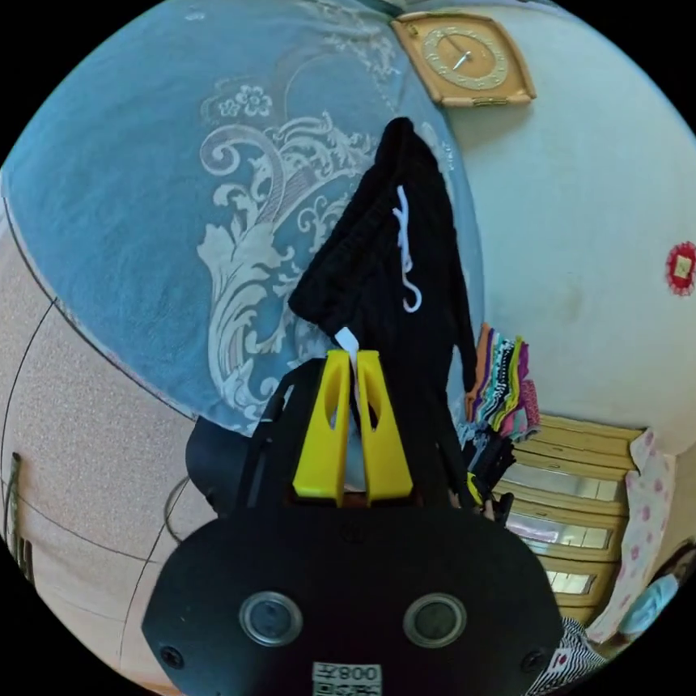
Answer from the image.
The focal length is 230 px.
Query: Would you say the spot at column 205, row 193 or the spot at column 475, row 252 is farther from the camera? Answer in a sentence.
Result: That's the spot at column 475, row 252.
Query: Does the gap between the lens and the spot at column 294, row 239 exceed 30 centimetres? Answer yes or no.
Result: yes
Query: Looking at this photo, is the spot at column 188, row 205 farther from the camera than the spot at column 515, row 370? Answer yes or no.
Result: no
